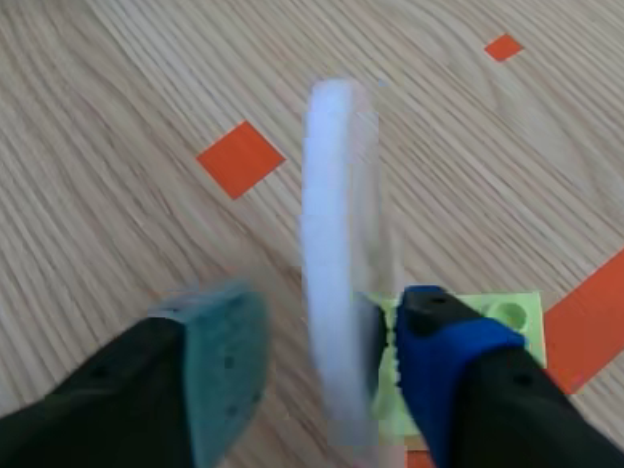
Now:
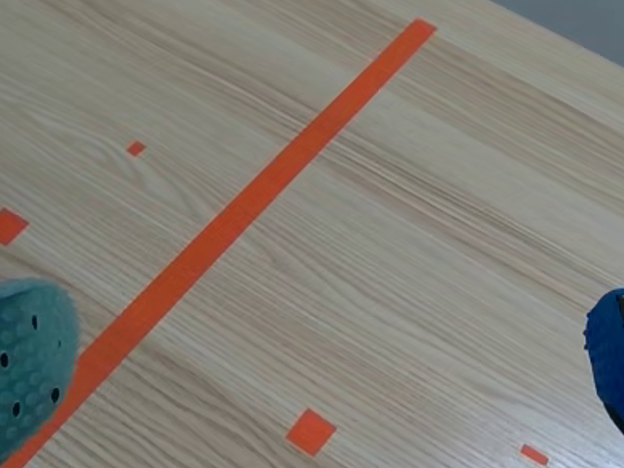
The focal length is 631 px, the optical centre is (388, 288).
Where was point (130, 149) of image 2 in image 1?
[493, 48]
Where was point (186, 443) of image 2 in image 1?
out of view
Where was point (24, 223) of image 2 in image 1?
[276, 159]
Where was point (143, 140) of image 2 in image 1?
[524, 37]
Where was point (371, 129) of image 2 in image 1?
out of view
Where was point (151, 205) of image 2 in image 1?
[521, 171]
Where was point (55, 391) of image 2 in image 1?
on the gripper
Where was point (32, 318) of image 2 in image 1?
on the gripper
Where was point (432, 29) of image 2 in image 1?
out of view
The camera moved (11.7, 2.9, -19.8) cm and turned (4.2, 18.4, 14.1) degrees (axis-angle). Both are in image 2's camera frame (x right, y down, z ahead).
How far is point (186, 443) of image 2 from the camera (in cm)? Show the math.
Match in image 1: out of view, so can't triangulate
Depth ≈ 31.8 cm
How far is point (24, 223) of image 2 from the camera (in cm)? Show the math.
Match in image 1: (276, 159)
Lens distortion: small
Without the rotation = (276, 159) rotated by (-4.2, -18.4, -14.1) degrees = (23, 255)
Disparity in y = 255 - 223 = 32 px
Pixels from centre = 255 - 288 = -33 px
Depth = (focal length × move down - pixels from centre × move ahead) / disparity = (631 × 2.9 - (-33) × (-19.8)) / 32 = (1829.9 - 653.4) / 32 = 1176.5 / 32 = 36.8 cm
